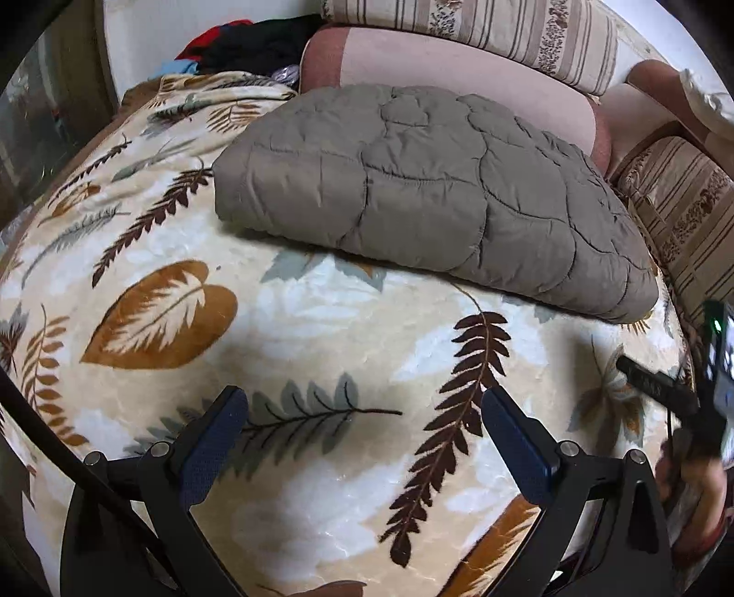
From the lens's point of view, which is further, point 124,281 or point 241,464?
point 124,281

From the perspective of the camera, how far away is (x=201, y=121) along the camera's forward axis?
38.7cm

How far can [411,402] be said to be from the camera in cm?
19.8

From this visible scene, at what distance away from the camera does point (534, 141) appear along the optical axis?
248 mm

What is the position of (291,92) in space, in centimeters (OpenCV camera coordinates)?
(-16.1, -46.9, 47.1)

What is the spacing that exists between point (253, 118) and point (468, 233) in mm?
455

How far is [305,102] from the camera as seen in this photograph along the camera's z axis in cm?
25.8

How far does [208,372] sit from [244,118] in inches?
18.42

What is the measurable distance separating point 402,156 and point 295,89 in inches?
21.20

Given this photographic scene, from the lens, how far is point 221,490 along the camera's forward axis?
0.146 m

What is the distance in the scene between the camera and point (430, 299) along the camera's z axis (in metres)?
0.253

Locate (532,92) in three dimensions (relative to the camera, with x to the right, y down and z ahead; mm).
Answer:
(375, -480, 411)

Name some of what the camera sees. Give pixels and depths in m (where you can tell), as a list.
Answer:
- grey-brown quilted padded garment (422, 193): 0.196 m
- pink bolster (458, 69)

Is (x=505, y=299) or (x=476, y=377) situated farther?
(x=505, y=299)

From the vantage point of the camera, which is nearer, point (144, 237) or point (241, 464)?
point (241, 464)

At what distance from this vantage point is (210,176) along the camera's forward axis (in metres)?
0.298

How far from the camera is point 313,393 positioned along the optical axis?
19.4 centimetres

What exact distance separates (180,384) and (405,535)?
0.200m
